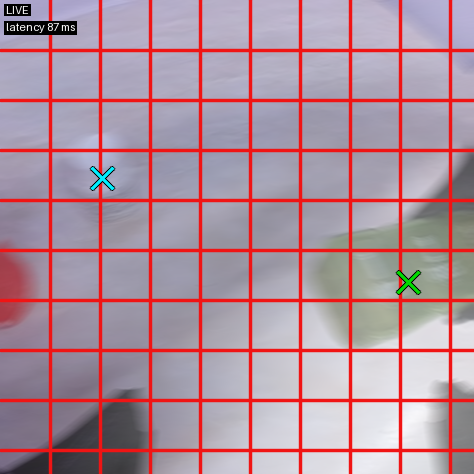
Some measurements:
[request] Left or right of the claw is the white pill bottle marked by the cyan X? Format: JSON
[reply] {"estimate": "left"}
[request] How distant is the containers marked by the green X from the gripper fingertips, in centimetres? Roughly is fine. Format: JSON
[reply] {"estimate_cm": 6}
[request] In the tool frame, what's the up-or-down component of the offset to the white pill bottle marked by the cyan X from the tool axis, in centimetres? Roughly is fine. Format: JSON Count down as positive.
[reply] {"down_cm": -4}
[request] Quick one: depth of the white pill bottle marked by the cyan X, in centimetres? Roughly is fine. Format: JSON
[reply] {"estimate_cm": 18}
